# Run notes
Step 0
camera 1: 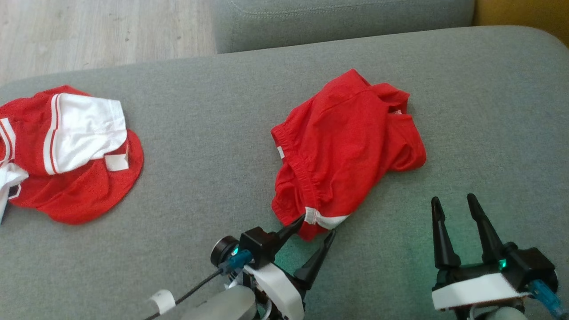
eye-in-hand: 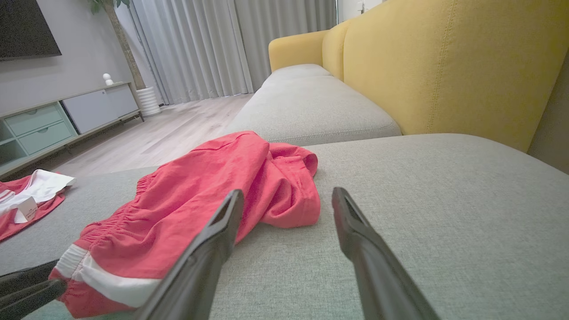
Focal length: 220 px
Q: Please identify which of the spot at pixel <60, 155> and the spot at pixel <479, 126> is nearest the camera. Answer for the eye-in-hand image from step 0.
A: In the depth comparison of the spot at pixel <60, 155> and the spot at pixel <479, 126>, the closer one is the spot at pixel <479, 126>.
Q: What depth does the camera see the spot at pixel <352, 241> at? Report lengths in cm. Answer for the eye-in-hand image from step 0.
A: Measured from the camera, the spot at pixel <352, 241> is 8.0cm away.
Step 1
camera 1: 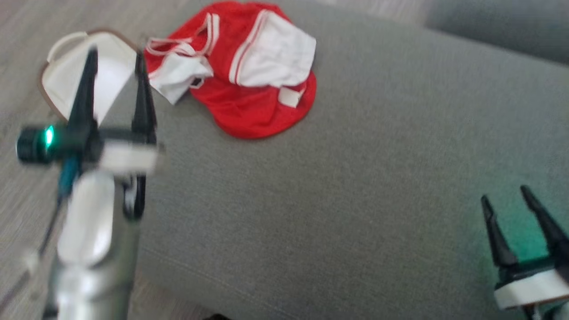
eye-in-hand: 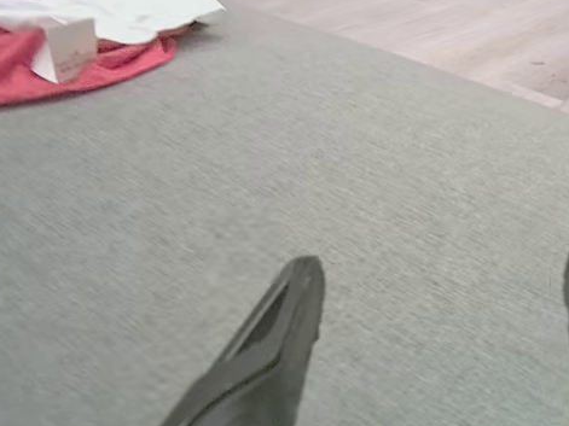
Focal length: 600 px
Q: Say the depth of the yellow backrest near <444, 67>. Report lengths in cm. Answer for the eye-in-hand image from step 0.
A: The yellow backrest near <444, 67> is at a depth of 47.5cm.
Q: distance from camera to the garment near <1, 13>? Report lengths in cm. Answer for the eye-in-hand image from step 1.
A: Measured from the camera, the garment near <1, 13> is 39.7cm away.
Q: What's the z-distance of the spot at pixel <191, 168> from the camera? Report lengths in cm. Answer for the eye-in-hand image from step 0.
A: The spot at pixel <191, 168> is at a depth of 25.1cm.
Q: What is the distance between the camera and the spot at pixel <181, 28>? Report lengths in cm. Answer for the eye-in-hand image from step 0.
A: The spot at pixel <181, 28> has a depth from the camera of 321.2cm.
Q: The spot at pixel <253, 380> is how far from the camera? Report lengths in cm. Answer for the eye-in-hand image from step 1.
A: The spot at pixel <253, 380> has a depth from the camera of 8.3cm.
